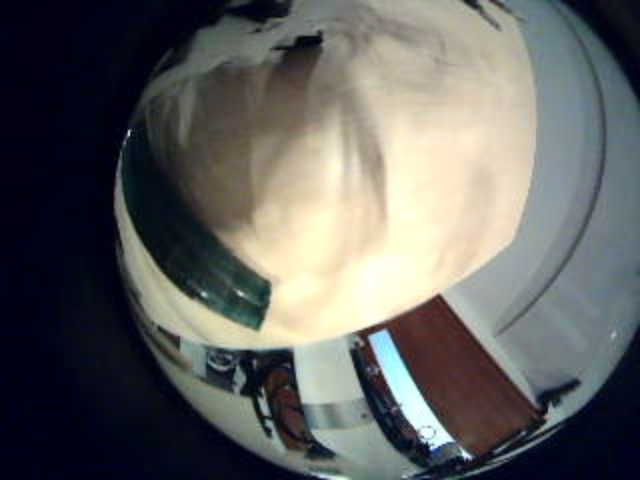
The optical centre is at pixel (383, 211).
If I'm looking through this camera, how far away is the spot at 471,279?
102.8 cm.

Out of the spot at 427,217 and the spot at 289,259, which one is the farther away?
The spot at 427,217.

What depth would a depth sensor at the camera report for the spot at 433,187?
10.1 cm.

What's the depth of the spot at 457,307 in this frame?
123.8 cm.

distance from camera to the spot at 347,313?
12.7 cm.

